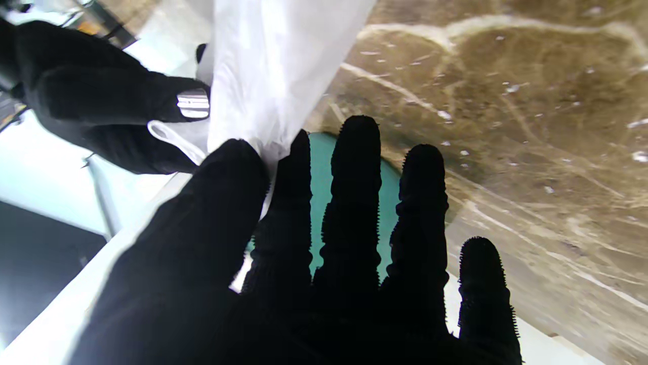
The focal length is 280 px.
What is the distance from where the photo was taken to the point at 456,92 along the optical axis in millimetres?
136

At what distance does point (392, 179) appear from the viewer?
0.266m

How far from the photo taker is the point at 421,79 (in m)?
0.146

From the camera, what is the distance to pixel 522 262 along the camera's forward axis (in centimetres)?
25.5

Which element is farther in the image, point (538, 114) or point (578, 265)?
point (578, 265)

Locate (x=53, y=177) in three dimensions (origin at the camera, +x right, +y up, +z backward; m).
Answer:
(-2.282, 0.077, -2.263)

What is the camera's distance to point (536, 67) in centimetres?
10.0

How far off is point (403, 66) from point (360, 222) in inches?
3.50

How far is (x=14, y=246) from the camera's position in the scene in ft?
7.241

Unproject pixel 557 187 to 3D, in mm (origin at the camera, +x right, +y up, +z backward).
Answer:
(120, 0, -144)

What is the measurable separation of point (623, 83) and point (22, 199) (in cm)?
351.2

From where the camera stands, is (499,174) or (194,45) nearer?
(499,174)

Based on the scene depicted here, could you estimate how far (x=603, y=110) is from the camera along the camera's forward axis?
0.097m

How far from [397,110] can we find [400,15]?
2.67 inches

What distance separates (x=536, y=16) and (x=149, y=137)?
204mm

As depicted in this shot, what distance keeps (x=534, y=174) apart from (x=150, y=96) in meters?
0.203

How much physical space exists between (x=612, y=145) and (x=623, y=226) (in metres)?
0.060

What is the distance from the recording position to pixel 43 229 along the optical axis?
241.1 centimetres

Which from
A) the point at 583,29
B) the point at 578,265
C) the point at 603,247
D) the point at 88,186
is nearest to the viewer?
the point at 583,29

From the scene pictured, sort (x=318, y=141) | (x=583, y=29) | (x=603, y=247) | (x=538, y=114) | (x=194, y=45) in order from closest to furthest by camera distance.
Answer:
(x=583, y=29), (x=538, y=114), (x=603, y=247), (x=318, y=141), (x=194, y=45)

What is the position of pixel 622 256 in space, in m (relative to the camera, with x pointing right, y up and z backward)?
(0.167, -0.039, -0.153)

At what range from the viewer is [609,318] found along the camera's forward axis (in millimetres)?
230

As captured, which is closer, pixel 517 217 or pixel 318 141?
pixel 517 217
